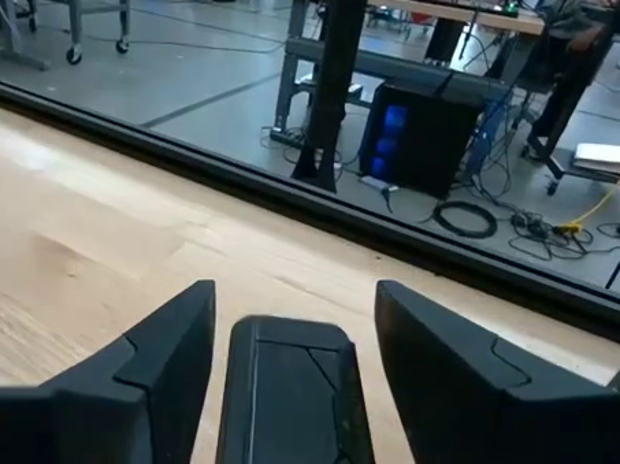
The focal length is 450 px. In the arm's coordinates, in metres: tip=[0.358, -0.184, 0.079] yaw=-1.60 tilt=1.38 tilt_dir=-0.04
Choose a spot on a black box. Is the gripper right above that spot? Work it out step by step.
Black box: pixel (290, 381)
Spot straight below the gripper: (291, 326)
Error right in the image ~ -0.001 m
Error up in the image ~ -0.017 m
Image right, in the arm's axes = (cos(yaw), sin(yaw)) = (cos(-1.60), sin(-1.60)) = (-0.029, -1.000)
Image up, in the arm's axes = (-sin(yaw), cos(yaw)) = (1.000, -0.029)
Move = error right * image right + error up * image up = -0.001 * (-0.029, -1.000) + (-0.017) * (1.000, -0.029) = (-0.017, 0.001) m
Goal = tip + move = (0.358, -0.184) + (-0.017, 0.001) = (0.341, -0.183) m
Length of the move = sqrt((-0.017)**2 + 0.001**2) = 0.017 m
Lined up (within 0.02 m)? 0.017 < 0.02, so yes
